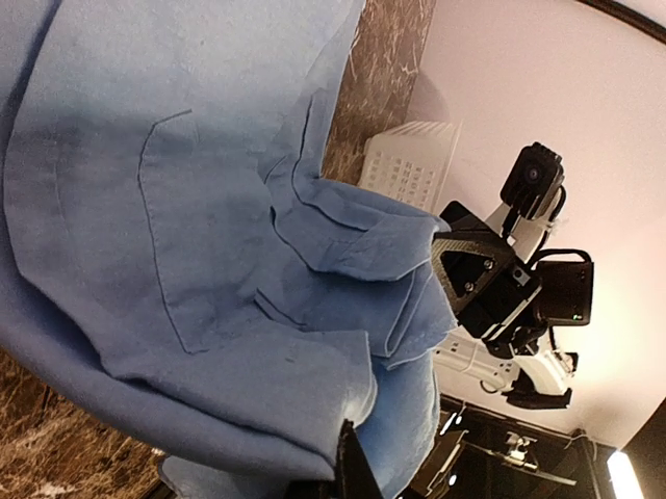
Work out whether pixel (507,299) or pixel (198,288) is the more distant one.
pixel (507,299)

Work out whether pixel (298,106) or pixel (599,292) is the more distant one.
pixel (599,292)

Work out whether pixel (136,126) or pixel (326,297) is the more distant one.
pixel (326,297)

